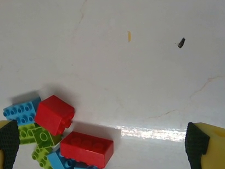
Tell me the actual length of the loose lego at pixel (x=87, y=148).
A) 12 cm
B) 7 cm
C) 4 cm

B

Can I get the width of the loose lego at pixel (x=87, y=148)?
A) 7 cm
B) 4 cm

B

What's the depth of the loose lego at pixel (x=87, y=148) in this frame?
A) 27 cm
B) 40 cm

A

